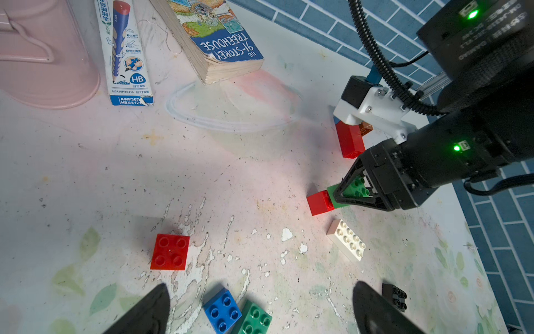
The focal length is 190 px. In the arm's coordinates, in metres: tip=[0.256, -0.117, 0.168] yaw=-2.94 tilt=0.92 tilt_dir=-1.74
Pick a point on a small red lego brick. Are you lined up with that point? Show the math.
Small red lego brick: at (349, 134)
Going straight down, the gripper lands at: (204, 268)
Error right in the image ≈ 0.263 m
Error up in the image ≈ 0.231 m
Image right, in the arm's axes = (cos(yaw), sin(yaw)) = (cos(-2.94), sin(-2.94)) = (-0.980, -0.200)
Image up, in the arm's axes = (-sin(yaw), cos(yaw)) = (0.200, -0.980)
Move = error right × image right + error up × image up = 0.263 × (-0.980, -0.200) + 0.231 × (0.200, -0.980) = (-0.212, -0.279) m
Target = tip + move = (0.256, -0.117) + (-0.212, -0.279) = (0.044, -0.396) m
Distance to move = √((-0.212)² + (-0.279)²) = 0.350 m
Lined up (within 0.02 m)? 0.350 ≥ 0.02, so no
